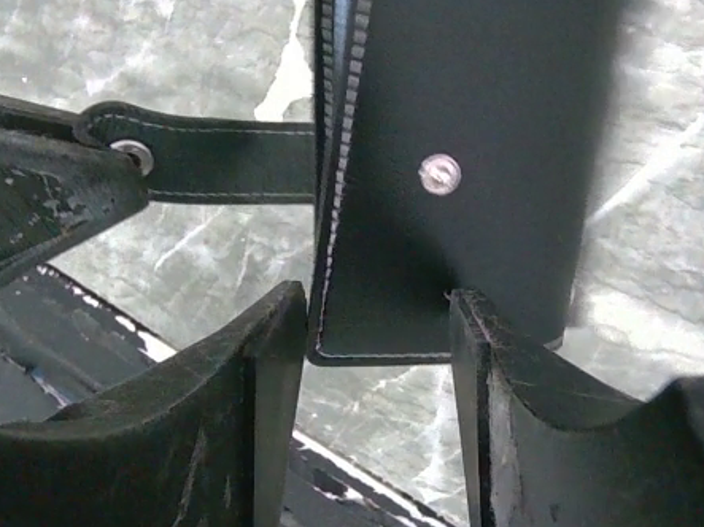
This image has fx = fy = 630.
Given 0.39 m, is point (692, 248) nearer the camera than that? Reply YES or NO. YES.
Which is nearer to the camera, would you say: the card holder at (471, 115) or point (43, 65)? card holder at (471, 115)
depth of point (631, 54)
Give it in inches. 6.0
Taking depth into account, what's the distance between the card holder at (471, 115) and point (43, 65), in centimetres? 20.3
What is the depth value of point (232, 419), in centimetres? 8.6
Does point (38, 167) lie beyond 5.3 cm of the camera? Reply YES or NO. YES.
